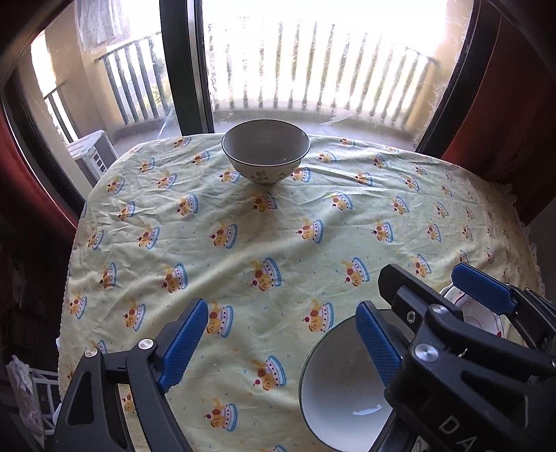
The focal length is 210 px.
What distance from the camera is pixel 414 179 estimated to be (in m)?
0.372

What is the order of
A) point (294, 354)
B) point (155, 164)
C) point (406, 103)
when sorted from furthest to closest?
point (406, 103) > point (155, 164) > point (294, 354)

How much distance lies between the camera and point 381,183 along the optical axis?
1.164 ft

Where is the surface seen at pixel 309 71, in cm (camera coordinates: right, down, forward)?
(8.1, -46.7, 44.0)

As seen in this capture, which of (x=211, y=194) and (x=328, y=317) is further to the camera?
(x=211, y=194)

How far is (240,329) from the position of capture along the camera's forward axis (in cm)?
22.1

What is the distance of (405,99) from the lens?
473 mm

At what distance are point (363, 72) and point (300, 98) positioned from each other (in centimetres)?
20.6

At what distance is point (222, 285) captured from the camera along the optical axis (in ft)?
0.797

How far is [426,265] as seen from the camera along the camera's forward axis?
0.276m

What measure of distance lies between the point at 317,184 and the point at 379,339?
11.55 inches

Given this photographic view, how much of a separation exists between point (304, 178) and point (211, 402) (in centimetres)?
34.5

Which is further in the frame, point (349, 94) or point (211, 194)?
point (349, 94)

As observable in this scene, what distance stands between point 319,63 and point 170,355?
25.55 inches

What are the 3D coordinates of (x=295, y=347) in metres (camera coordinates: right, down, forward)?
(0.017, 0.115, 0.217)

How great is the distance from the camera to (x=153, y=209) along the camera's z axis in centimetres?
29.3

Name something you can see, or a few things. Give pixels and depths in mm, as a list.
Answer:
- flowered bowl [266, 156]: 320 mm

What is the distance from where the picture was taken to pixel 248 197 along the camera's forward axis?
313 millimetres
